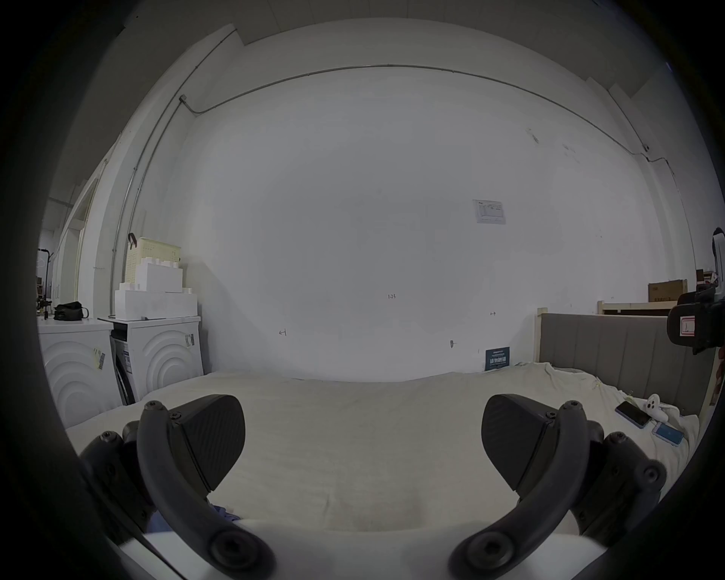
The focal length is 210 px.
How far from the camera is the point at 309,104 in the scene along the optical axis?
129.2cm

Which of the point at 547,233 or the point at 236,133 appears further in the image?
the point at 236,133

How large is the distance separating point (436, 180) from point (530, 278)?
86.9cm

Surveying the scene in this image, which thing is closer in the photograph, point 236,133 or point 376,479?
point 376,479

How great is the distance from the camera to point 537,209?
1.113 m

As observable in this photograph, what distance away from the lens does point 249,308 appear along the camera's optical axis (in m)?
1.230

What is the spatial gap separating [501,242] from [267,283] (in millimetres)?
1469

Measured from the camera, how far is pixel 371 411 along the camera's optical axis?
0.727 m

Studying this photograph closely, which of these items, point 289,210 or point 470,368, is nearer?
point 470,368

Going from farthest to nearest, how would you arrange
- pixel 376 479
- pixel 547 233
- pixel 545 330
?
pixel 547 233 > pixel 545 330 > pixel 376 479

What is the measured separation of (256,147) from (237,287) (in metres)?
1.108

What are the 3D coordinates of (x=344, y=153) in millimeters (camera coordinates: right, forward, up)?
(-126, 1235, 914)

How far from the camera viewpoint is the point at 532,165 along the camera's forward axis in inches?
44.36

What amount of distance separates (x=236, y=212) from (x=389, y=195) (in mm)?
1056

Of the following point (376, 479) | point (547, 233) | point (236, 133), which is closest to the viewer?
point (376, 479)

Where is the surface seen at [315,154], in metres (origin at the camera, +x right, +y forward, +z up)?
(-0.325, 1.252, 0.931)

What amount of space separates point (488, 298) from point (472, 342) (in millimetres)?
273

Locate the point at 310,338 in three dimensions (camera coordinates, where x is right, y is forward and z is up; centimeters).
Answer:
(-30.1, 118.4, -27.2)

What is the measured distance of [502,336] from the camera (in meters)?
1.096

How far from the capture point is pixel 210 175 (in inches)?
52.41

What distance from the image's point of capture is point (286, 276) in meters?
1.220

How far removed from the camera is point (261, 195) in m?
1.269

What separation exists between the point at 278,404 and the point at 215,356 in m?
0.841
